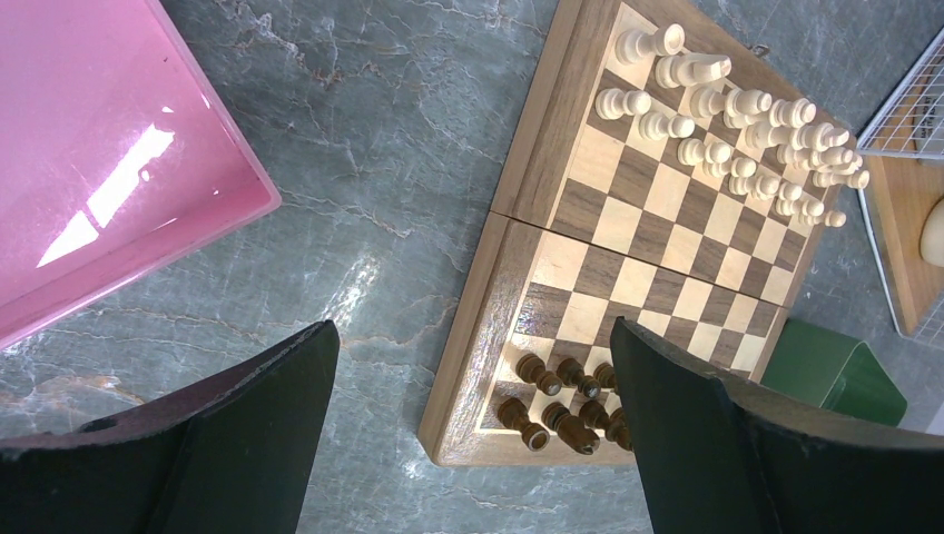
[INFO] fingertip-to-pink tray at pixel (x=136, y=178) distance: 6 inches
[INFO] the chessboard at pixel (x=623, y=238) side relative to gripper (left/right): Right
[INFO] distance from camera to the chessboard at pixel (x=623, y=238): 11 inches
